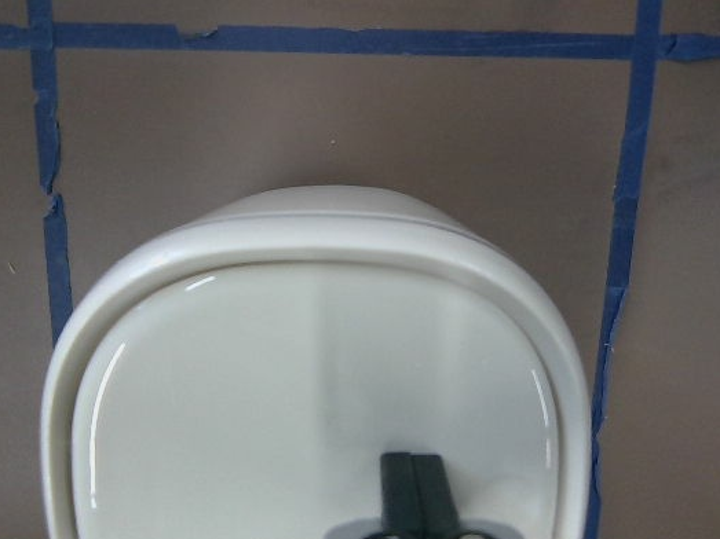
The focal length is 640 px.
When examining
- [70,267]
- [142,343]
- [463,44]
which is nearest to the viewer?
[142,343]

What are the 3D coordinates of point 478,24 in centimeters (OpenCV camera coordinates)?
(4.8, -9.9, 25.5)

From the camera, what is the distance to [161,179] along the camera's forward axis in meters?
0.27

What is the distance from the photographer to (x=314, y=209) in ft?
0.64

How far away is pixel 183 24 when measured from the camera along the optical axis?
25.4 centimetres

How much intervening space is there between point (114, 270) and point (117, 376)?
24mm

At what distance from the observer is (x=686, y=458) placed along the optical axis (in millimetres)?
301

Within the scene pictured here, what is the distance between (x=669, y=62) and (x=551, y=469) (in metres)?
0.19

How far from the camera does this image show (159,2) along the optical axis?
252mm

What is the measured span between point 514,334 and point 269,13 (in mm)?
176

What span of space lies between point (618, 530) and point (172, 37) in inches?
11.95

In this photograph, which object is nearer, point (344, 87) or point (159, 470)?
point (159, 470)

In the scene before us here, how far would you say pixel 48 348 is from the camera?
0.941 ft

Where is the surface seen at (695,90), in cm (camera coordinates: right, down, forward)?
(14.0, -7.5, 26.1)

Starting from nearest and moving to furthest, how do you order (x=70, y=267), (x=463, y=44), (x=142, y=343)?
(x=142, y=343) → (x=463, y=44) → (x=70, y=267)

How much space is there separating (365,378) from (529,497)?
50 millimetres

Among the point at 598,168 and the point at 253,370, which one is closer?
the point at 253,370

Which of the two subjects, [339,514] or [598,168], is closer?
[339,514]

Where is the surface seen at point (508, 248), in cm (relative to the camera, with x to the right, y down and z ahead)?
(6.5, -0.9, 27.7)

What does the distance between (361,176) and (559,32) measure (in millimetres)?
100

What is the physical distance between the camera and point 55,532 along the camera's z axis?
0.510ft

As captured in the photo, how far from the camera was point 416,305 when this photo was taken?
14.1 cm

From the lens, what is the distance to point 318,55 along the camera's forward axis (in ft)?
0.84
